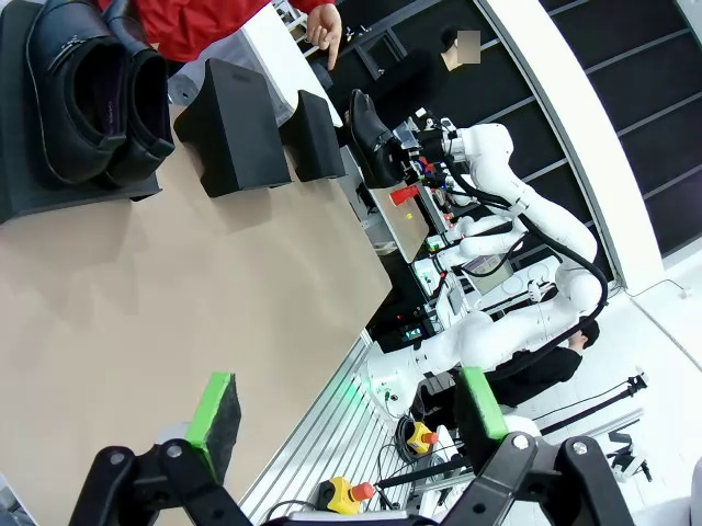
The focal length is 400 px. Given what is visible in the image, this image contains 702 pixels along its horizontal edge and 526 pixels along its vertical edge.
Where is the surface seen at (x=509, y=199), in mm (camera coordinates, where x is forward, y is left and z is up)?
(909, -388, 169)

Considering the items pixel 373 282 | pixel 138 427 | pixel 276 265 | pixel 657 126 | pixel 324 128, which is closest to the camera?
pixel 138 427

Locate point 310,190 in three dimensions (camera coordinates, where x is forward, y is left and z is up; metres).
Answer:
(1.047, 0.105, 0.212)

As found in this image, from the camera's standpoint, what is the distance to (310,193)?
3.404 ft

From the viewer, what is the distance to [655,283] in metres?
3.435

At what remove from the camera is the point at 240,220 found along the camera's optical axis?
69.8cm

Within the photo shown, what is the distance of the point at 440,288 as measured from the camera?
2.330 m

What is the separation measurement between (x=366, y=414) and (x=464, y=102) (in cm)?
408.8

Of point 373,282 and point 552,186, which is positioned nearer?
point 373,282

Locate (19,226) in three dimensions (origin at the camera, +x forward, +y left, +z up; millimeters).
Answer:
(309, 344, 45)

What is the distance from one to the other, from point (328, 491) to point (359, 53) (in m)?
4.967

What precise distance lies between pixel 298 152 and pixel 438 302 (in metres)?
1.515

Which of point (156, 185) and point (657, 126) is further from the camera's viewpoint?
point (657, 126)

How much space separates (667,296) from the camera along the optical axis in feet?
9.685

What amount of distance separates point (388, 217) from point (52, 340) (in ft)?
6.287

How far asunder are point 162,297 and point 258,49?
42.93 inches

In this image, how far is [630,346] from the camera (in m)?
2.752

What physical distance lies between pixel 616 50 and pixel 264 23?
4013 mm

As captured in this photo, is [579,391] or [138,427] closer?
[138,427]

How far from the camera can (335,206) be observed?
114.7 centimetres

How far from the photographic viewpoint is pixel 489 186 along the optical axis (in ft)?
3.015

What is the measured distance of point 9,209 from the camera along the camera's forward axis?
26.0 cm

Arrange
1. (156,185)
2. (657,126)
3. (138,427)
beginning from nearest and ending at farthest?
(138,427)
(156,185)
(657,126)
